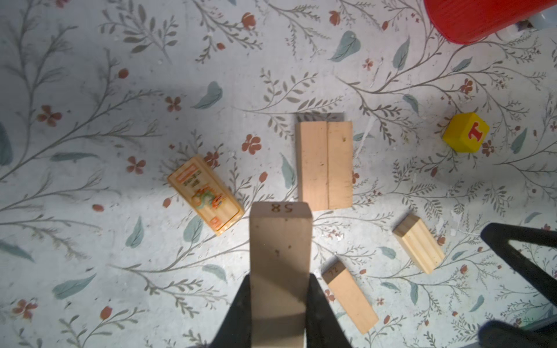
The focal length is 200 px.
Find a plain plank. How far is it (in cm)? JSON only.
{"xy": [281, 221], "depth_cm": 7.4}
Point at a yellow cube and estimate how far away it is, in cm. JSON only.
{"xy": [467, 131], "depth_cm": 19.8}
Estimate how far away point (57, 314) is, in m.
0.16
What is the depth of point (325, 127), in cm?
17.0
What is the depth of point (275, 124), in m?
0.17
